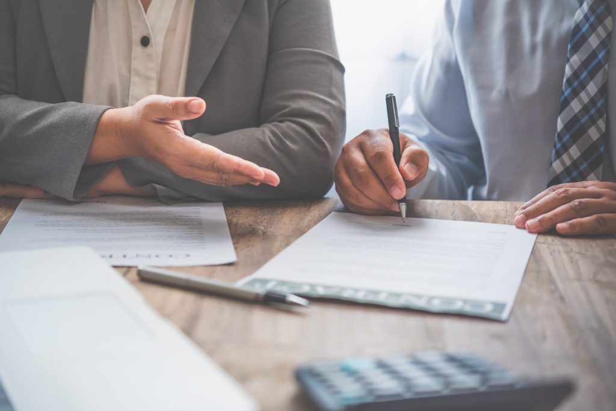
lens-to-contract document at pixel (405, 264) distance: 70.6 cm
distance between the silver pen on table at pixel (218, 287) and the contract document at pixel (405, 264): 16.3 cm
the silver pen on table at pixel (218, 287) distance from viewpoint: 64.2 cm
farthest of the spot at pixel (610, 218) and the spot at pixel (31, 291): the spot at pixel (610, 218)
the spot at pixel (559, 231) observed depth: 80.9 cm
spatial distance the spot at pixel (31, 291) to the spot at pixel (310, 291): 20.4 cm
depth to the spot at pixel (310, 291): 64.5 cm
